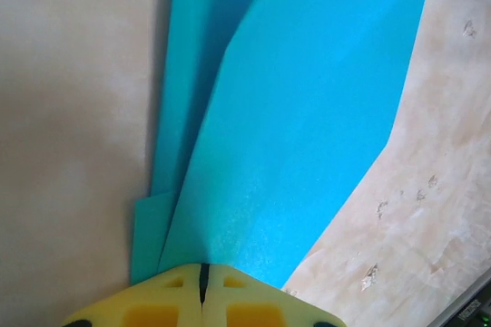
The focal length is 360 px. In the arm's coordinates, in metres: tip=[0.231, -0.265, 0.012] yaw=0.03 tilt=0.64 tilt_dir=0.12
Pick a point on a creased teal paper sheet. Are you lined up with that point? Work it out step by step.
Creased teal paper sheet: pixel (297, 123)
Going straight down, the gripper lands at: (197, 279)
Gap right in the image ≈ 0.030 m
Gap up in the image ≈ 0.038 m
Image right, in the arm's axes = (cos(yaw), sin(yaw)) = (cos(0.03), sin(0.03)) = (1.000, 0.030)
Image up, in the arm's axes = (-sin(yaw), cos(yaw)) = (-0.030, 1.000)
Move = gap right * image right + gap up * image up = 0.030 * (1.000, 0.030) + 0.038 * (-0.030, 1.000) = (0.029, 0.039) m
Goal = tip + move = (0.231, -0.265) + (0.029, 0.039) = (0.260, -0.226) m
Length of the move = sqrt(0.029^2 + 0.039^2) = 0.049 m
Lined up (within 0.02 m)? 0.049 >= 0.02, so no
